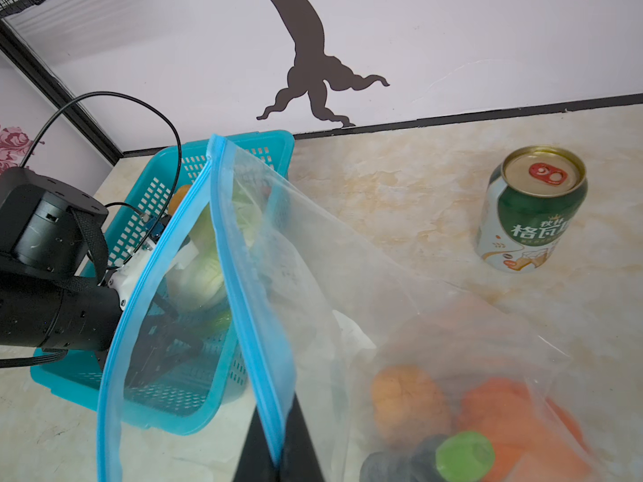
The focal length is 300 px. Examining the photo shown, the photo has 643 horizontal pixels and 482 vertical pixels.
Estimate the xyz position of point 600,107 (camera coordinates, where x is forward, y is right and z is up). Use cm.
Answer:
(43.6, 34.8, 15.9)

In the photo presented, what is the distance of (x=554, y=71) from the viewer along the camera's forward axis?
0.459 metres

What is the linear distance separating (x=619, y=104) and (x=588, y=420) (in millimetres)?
391

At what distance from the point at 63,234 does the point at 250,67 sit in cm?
42.8

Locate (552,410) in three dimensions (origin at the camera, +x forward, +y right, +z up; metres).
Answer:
(0.276, 0.181, -0.127)

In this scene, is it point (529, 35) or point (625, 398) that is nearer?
point (625, 398)

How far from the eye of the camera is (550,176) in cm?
27.0

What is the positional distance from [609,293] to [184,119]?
0.707 metres

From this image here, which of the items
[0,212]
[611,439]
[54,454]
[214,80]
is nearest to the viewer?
[0,212]

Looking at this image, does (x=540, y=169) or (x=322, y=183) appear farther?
(x=322, y=183)

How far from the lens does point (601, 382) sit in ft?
0.953

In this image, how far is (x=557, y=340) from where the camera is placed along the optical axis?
0.312m

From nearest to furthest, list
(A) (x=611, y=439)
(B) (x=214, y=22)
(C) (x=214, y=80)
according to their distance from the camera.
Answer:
(A) (x=611, y=439) < (B) (x=214, y=22) < (C) (x=214, y=80)

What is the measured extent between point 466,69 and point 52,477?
0.759m

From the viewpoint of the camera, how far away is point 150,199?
44.8cm

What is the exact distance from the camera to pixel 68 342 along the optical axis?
229 mm

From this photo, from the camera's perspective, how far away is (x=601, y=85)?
462 millimetres

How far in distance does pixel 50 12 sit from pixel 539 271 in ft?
2.780

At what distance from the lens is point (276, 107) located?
1.859ft

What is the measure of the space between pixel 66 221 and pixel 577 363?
0.441m

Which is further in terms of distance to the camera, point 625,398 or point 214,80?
point 214,80

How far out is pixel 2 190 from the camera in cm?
18.3

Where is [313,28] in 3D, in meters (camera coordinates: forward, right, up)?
(0.457, -0.016, 0.307)
